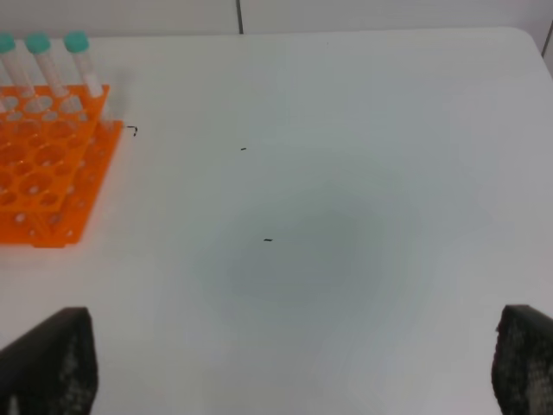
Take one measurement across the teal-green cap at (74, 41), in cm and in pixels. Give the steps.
Physical span ≈ 2.1 cm
Edges: (65, 44), (87, 39)
Apparent span = √((87 − 65)² + (44 − 39)²) = 23 px
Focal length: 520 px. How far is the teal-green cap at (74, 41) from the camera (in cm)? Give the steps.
Distance from the camera = focal length × physical span ÷ apparent span = 520 × 2.1 ÷ 23 = 47.5 cm
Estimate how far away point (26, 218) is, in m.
0.471
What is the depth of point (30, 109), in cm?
52.9
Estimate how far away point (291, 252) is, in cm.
46.1
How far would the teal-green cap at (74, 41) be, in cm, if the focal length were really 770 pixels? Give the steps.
Distance from the camera = focal length × physical span ÷ apparent span = 770 × 2.1 ÷ 23 = 70.3 cm
